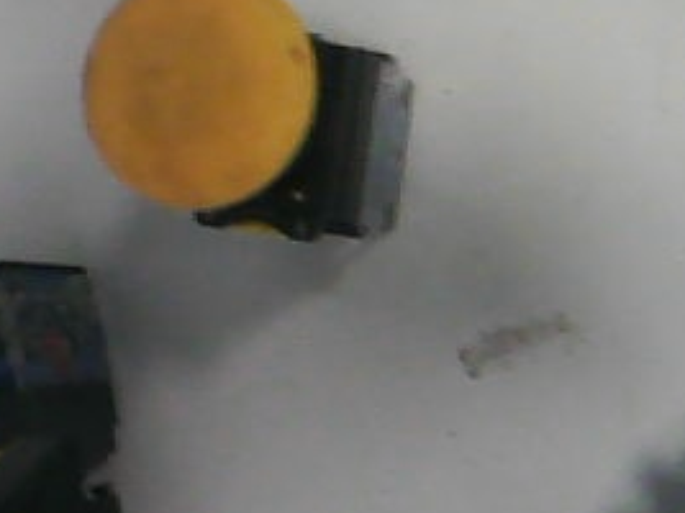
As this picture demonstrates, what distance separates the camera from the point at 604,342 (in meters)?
0.25

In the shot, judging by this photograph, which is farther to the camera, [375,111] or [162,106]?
[375,111]

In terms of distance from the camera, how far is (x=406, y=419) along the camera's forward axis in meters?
0.26

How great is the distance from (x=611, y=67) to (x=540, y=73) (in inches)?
0.59

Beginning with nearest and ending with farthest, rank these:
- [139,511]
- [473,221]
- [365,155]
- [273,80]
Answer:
[273,80]
[365,155]
[473,221]
[139,511]

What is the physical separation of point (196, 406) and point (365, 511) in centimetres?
4.2

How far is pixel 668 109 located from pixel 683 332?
0.145 feet

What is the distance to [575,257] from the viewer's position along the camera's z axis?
25.2 cm

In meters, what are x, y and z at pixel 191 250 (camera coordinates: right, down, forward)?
(-0.032, -0.002, 0.279)

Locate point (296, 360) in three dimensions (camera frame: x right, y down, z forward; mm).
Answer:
(-9, 21, 270)

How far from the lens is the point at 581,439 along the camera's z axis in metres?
0.25

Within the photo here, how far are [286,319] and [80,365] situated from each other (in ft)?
0.14

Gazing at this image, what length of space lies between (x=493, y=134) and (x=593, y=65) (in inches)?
0.99

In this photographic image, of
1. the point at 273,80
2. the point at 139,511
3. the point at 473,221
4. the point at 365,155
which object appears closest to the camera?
the point at 273,80

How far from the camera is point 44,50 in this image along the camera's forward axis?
0.29m

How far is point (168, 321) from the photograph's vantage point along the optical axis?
28.0cm

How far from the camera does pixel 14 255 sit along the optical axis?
29.2 centimetres

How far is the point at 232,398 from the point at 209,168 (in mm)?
88

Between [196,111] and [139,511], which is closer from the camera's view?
[196,111]

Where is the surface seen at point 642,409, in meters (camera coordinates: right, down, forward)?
(0.058, 0.030, 0.247)

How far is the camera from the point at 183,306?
0.915 feet

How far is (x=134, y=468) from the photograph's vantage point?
28.0cm
